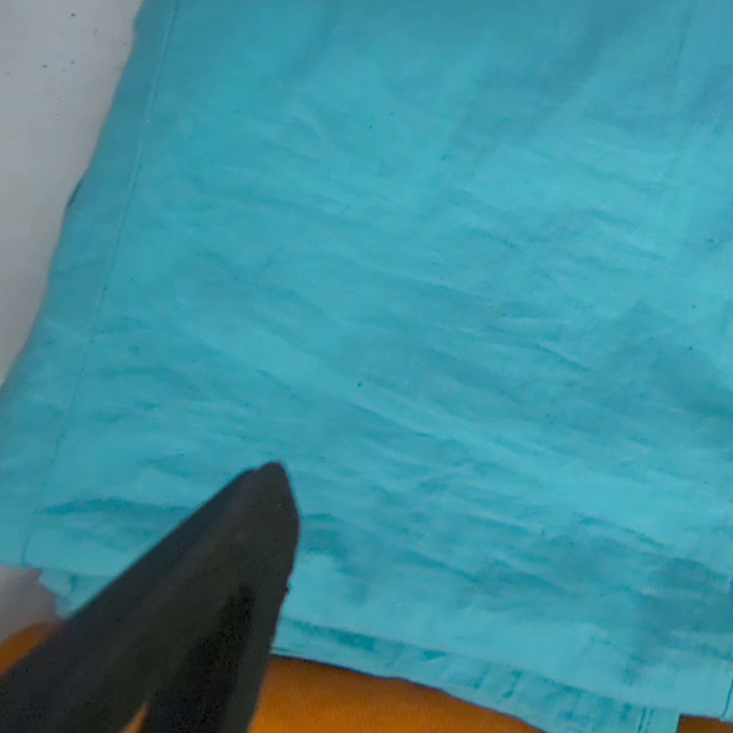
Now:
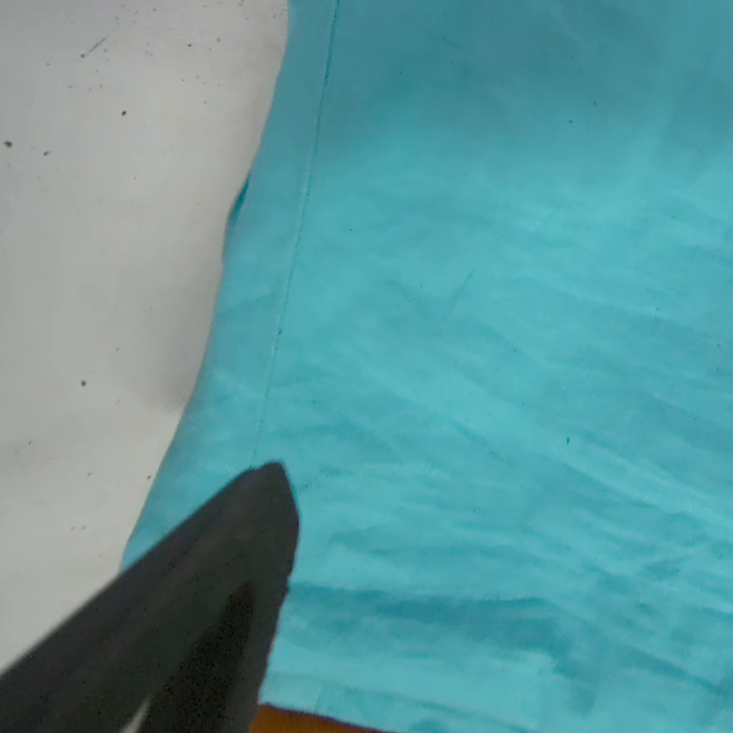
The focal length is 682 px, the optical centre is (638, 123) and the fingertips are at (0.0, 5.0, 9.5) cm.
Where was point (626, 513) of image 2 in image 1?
[405, 441]
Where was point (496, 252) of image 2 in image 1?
[302, 231]
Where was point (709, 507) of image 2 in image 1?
[474, 434]
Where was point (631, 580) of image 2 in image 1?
[406, 495]
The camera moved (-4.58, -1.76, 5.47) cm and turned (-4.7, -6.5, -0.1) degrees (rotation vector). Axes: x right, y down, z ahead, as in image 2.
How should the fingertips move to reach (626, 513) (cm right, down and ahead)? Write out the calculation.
Same point in image 1: (405, 441)
Lens distortion: small
With the camera's turn undone = (405, 441) rotated by (4.7, 6.5, 0.1) degrees = (494, 366)
Parallax in y = 366 - 513 = -147 px
Pixels from centre = 366 - 123 = 243 px
Depth = (focal length × move down - pixels from centre × move ahead) / parallax = (682 × (-1.76) - 243 × 5.47) / (-147) = (-1200.32 - 1329.21) / (-147) = -2529.53 / (-147) = 17.2 cm
Right of the camera ≈ -0.3 cm
Down from the camera ≈ 9.2 cm
Offset = (right, down, depth) - fingertips = (-0.3, 9.2, 17.2) - (0.0, 5.0, 9.5) = (-0.3, 4.2, 7.7) cm
If I closed now, would that point be between the fingertips? no
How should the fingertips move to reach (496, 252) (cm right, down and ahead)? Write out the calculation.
Same point in image 1: (302, 231)
Lens distortion: small
With the camera's turn undone = (302, 231) rotated by (4.7, 6.5, 0.1) degrees = (396, 170)
Parallax in x = 396 - 496 = -100 px
Pixels from centre = 396 - 638 = -242 px
Depth = (focal length × move right - pixels from centre × move ahead) / parallax = (682 × (-4.58) - (-242) × 5.47) / (-100) = (-3123.56 - (-1323.74)) / (-100) = -1799.82 / (-100) = 18.0 cm
Right of the camera ≈ -3.7 cm
Down from the camera ≈ 3.2 cm
Offset = (right, down, depth) - fingertips = (-3.7, 3.2, 18.0) - (0.0, 5.0, 9.5) = (-3.7, -1.8, 8.5) cm
If I closed now, would that point be between the fingertips? no
